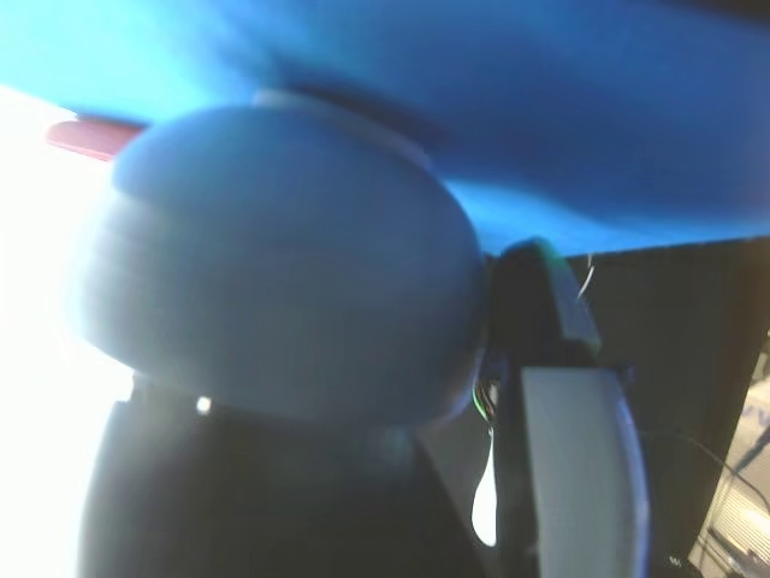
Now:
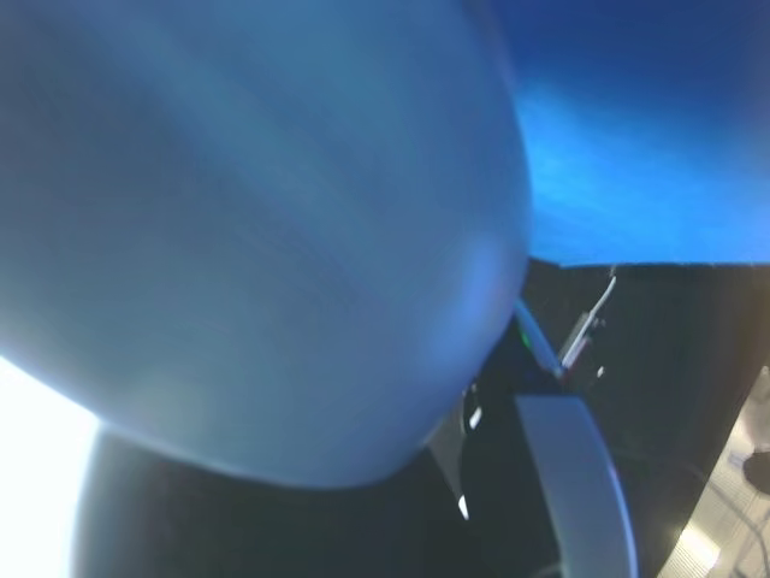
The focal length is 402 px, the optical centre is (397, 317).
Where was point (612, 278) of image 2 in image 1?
[591, 268]
